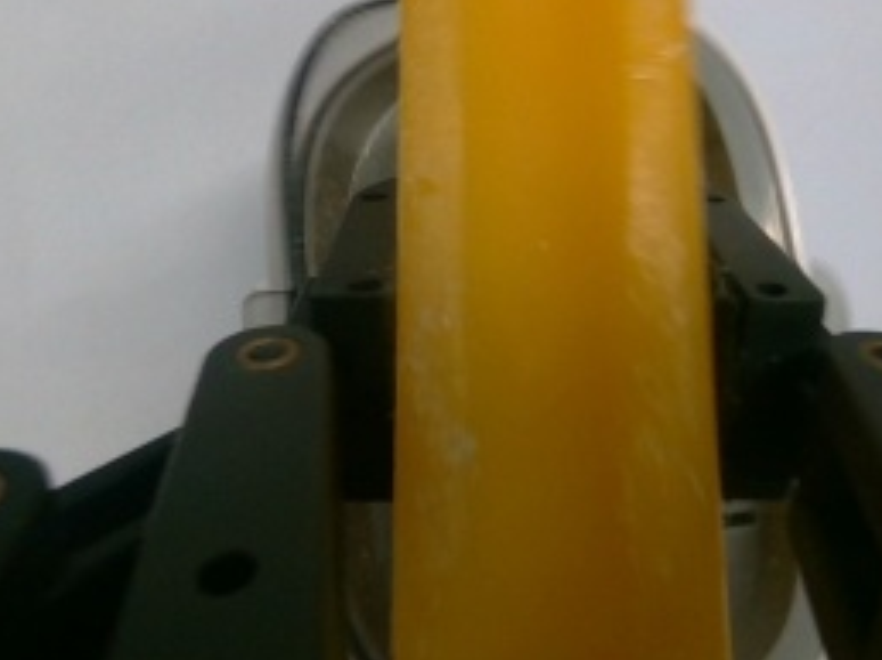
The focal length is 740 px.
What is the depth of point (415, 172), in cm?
7.7
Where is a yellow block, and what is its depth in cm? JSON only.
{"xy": [555, 480], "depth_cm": 7.1}
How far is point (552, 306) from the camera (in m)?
0.07
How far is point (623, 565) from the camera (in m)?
0.07
